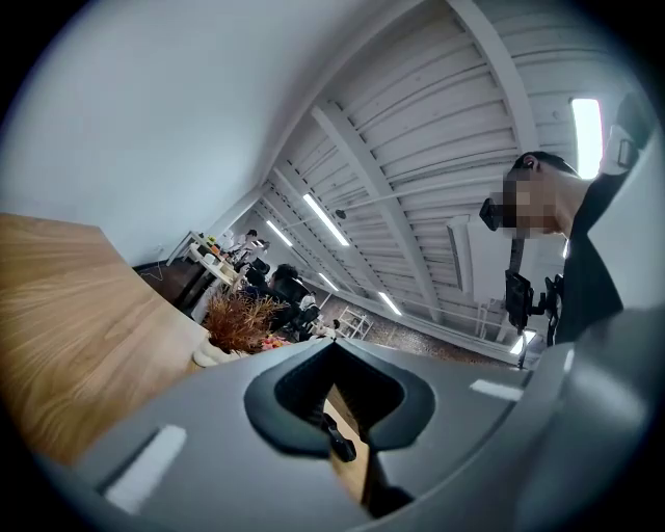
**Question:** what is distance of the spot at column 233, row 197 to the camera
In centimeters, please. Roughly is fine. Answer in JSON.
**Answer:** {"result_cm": 281}

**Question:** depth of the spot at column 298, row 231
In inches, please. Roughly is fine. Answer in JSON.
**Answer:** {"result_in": 179}

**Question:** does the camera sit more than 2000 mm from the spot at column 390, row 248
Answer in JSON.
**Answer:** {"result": true}

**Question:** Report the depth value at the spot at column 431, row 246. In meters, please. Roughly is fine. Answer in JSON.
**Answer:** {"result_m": 2.31}

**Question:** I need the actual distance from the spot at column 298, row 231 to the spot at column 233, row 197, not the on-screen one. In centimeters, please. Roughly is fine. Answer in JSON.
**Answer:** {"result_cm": 208}

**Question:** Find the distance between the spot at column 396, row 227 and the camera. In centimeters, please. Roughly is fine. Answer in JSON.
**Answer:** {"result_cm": 211}

